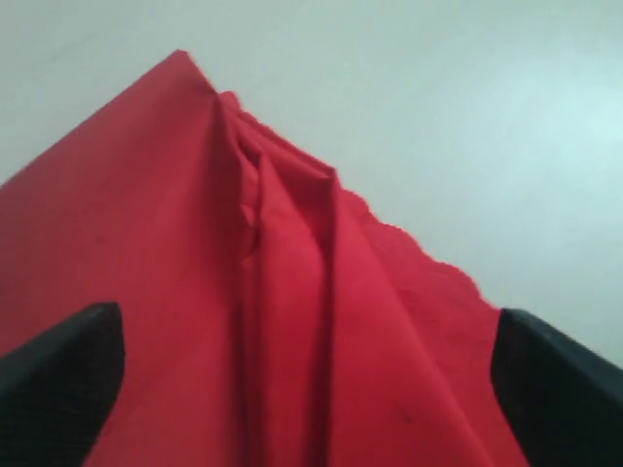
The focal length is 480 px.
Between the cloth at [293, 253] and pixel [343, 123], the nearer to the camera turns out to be the cloth at [293, 253].
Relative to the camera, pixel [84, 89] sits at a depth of 314 millimeters.
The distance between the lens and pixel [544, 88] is 320 millimeters.
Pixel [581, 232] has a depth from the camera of 267 millimeters.
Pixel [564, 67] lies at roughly 329 millimeters from the camera.
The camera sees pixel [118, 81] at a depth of 318 millimeters.
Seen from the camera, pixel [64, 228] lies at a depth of 256 millimeters.
